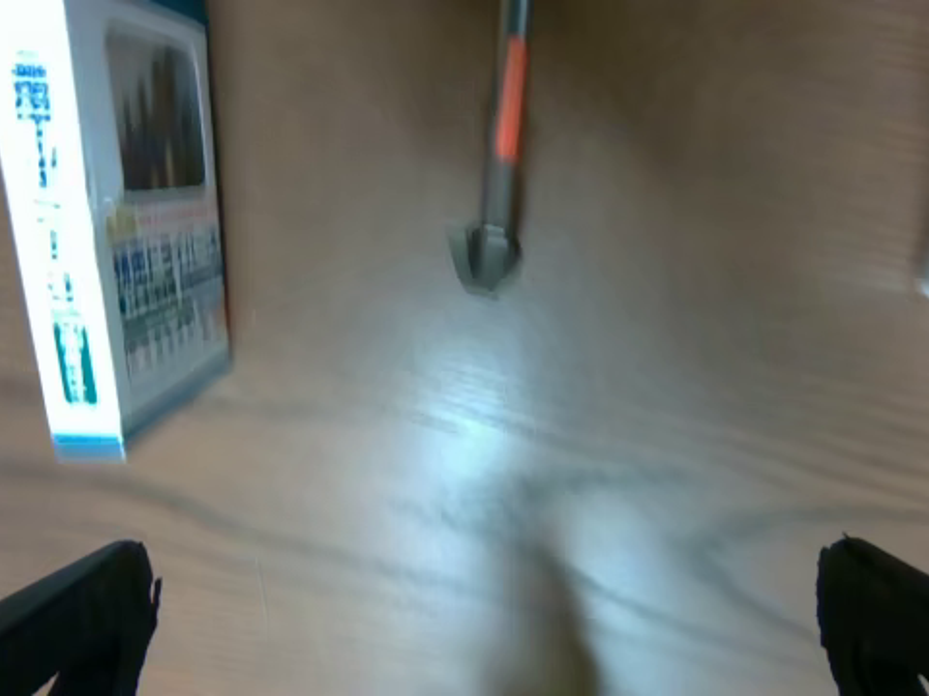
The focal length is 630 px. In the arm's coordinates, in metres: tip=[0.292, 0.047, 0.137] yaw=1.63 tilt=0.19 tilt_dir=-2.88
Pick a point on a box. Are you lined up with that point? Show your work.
Box: pixel (91, 60)
Going straight down, the gripper lands at: (521, 333)
Gap right in the picture: about -0.112 m
Gap up in the picture: about 0.086 m
Picture right, in the arm's axes = (cos(yaw), sin(yaw)) = (cos(1.63), sin(1.63)) = (-0.059, 0.998)
Picture up, in the arm's axes = (-sin(yaw), cos(yaw)) = (-0.998, -0.059)
Move = gap right * picture right + gap up * picture up = -0.112 * (-0.059, 0.998) + 0.086 * (-0.998, -0.059) = (-0.079, -0.117) m
Target = tip + move = (0.292, 0.047) + (-0.079, -0.117) = (0.213, -0.070) m
Length of the move = sqrt((-0.079)^2 + (-0.117)^2) = 0.141 m
Lined up (within 0.02 m)? 0.141 >= 0.02, so no
